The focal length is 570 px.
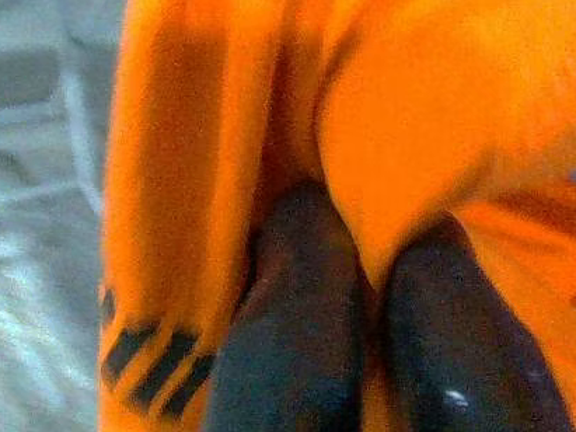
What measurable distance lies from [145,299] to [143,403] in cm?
1.9

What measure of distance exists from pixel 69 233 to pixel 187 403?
3.357 ft

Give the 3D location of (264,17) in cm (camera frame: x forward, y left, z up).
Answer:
(7.0, 0.3, 2.5)

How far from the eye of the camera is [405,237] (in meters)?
0.068

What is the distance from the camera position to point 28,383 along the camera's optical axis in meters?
0.857

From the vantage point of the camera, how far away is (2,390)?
84.2 cm

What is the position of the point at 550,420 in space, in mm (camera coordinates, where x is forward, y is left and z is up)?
(56, -26, -20)

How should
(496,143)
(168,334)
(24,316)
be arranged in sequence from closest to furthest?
(496,143) < (168,334) < (24,316)

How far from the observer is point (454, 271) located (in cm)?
6.3

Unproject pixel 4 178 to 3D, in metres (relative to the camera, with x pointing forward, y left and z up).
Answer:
(1.076, 0.524, 0.070)

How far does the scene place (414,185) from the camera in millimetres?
69

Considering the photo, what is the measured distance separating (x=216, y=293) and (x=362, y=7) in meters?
0.043

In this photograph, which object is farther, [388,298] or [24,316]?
[24,316]

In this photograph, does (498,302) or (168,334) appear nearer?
(498,302)

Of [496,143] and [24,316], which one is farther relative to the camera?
[24,316]

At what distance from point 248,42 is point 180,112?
1.2 centimetres

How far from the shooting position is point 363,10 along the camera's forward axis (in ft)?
0.234

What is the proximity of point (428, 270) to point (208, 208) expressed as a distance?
0.101 feet

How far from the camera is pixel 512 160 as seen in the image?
6.3 centimetres

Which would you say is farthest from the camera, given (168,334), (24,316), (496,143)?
(24,316)

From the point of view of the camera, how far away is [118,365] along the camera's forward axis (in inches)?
3.44

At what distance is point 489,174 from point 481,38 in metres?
0.016

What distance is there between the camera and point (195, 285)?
0.080m
